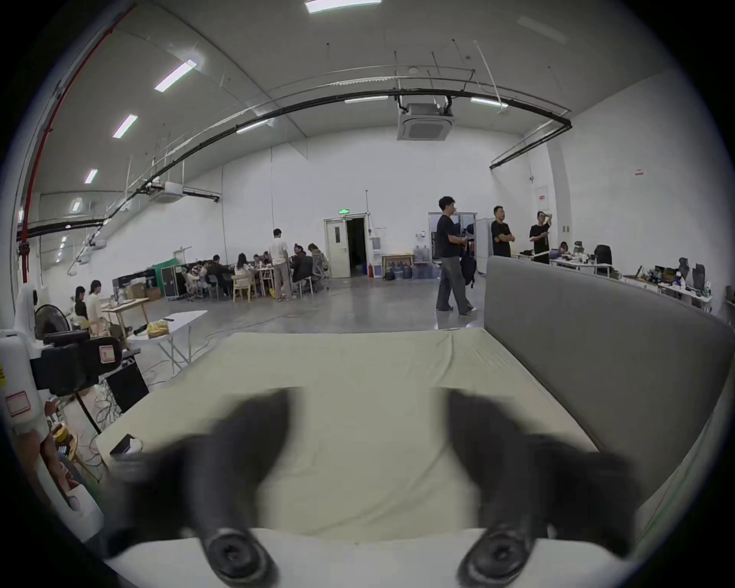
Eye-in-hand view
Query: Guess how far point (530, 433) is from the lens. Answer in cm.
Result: 49.6
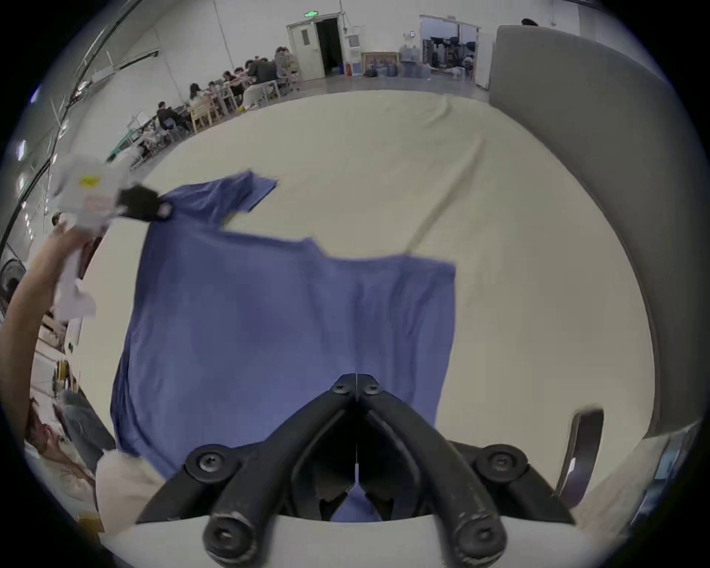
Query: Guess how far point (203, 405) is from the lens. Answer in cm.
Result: 18.0
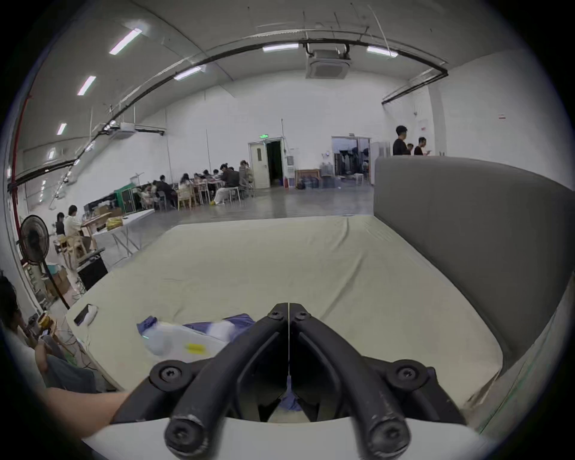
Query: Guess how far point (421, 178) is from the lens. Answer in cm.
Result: 67.8
